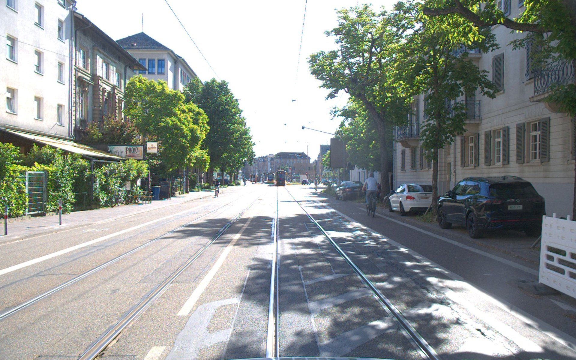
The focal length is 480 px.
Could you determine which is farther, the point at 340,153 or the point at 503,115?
the point at 340,153

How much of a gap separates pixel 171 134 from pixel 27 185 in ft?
73.7

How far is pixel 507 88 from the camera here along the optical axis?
22485mm

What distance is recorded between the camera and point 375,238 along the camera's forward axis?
42.2ft

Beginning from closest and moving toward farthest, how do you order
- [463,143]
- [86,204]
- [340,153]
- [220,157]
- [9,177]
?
[9,177]
[86,204]
[463,143]
[340,153]
[220,157]

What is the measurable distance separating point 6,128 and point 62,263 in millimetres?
21272

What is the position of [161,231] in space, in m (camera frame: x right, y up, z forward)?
(-3.87, -1.53, 14.23)

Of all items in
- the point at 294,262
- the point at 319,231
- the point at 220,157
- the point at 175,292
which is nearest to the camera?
the point at 175,292

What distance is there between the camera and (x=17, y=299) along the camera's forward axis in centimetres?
619

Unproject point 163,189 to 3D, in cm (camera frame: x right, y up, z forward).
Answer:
(-1007, -91, 3768)

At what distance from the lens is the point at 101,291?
6634 millimetres

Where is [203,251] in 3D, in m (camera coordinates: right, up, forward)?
(-1.91, -1.52, 10.37)

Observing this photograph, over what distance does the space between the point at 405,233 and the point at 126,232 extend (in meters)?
8.20

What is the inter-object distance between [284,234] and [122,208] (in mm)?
16322

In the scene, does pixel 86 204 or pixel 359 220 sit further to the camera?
pixel 86 204

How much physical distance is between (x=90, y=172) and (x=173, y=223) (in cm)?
1361

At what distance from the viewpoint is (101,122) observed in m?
41.1

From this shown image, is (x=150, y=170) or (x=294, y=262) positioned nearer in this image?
(x=294, y=262)

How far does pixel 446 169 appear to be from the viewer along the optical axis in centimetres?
3107

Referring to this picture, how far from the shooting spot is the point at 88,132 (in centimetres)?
3679

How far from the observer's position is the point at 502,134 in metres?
23.2

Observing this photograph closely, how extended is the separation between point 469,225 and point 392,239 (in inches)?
100

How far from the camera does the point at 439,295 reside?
21.3ft
